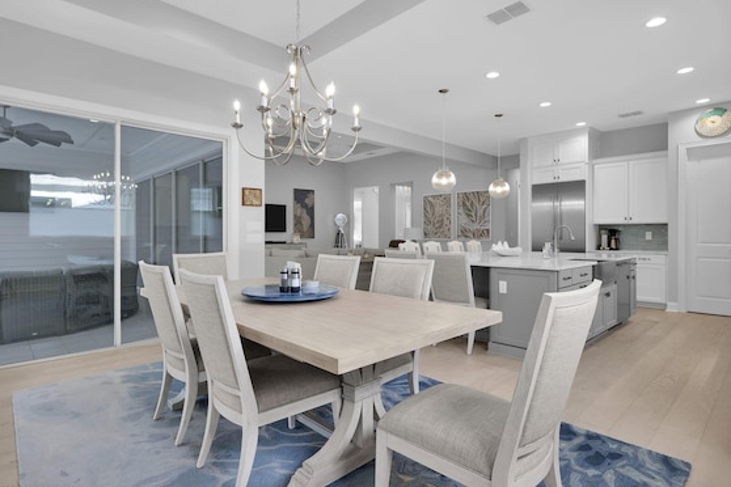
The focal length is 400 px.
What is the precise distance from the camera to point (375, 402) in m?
2.01

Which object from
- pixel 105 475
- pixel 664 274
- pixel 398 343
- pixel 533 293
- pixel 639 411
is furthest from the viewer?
pixel 664 274

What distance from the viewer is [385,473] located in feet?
4.71

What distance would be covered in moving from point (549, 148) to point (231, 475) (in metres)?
6.75

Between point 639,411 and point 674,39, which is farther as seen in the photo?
point 674,39

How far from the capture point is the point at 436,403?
1.44 m

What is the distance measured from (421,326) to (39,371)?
3.12m

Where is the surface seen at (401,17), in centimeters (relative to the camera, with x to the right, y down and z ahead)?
(27, -169, 301)

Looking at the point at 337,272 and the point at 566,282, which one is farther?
the point at 566,282

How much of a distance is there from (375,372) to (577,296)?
999mm

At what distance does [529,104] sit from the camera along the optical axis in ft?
17.2

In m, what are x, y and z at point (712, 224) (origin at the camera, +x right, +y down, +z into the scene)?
(4.47, -0.25, 5.45)

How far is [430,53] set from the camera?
367cm

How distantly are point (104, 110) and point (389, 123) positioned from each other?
3922 mm

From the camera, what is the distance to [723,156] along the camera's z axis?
5.38m

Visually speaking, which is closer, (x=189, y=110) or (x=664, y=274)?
(x=189, y=110)

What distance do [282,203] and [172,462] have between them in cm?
732

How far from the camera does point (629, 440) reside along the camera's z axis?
2.17 m

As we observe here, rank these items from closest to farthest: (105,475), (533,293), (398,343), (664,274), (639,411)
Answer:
(398,343)
(105,475)
(639,411)
(533,293)
(664,274)

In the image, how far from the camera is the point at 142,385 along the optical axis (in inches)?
108

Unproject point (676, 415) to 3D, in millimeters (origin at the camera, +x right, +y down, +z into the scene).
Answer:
(1823, 1012, 2472)

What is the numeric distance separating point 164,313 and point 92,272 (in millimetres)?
2076

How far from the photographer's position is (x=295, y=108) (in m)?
2.47
